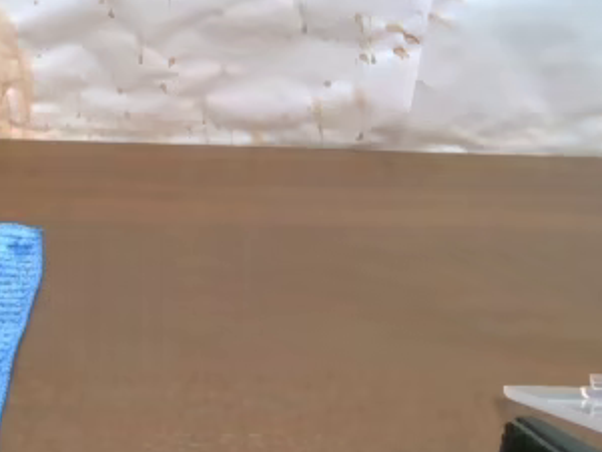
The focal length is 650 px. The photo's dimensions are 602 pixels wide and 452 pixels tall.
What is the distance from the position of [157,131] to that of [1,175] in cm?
16.0

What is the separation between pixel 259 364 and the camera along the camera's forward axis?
36.9cm

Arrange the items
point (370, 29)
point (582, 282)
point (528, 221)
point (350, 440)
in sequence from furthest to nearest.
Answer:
point (370, 29) > point (528, 221) > point (582, 282) > point (350, 440)

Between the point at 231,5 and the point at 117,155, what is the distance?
168 mm

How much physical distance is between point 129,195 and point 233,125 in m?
0.155

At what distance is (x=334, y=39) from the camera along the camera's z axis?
2.000ft

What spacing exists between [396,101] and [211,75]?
179mm

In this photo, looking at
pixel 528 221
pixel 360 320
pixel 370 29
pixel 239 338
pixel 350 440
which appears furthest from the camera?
pixel 370 29

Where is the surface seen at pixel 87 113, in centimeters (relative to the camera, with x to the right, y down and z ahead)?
(-20.0, -10.6, 58.7)

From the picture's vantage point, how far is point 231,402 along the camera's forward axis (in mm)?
340

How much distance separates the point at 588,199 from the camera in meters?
0.632

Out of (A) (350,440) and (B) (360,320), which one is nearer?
(A) (350,440)

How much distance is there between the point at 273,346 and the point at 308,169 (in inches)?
9.75

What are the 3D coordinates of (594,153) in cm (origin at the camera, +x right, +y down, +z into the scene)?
(29.1, -7.4, 73.2)

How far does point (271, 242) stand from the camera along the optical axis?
485mm

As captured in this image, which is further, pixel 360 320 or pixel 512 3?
pixel 512 3

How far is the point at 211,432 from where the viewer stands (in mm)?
320

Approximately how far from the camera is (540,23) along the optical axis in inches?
25.72

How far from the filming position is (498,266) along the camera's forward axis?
0.507 meters

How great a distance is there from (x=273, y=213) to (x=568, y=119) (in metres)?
0.350

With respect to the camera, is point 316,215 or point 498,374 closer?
point 498,374

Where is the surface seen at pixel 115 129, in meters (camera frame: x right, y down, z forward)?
(-0.177, -0.092, 0.601)

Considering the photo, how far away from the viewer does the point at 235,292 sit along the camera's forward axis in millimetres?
424
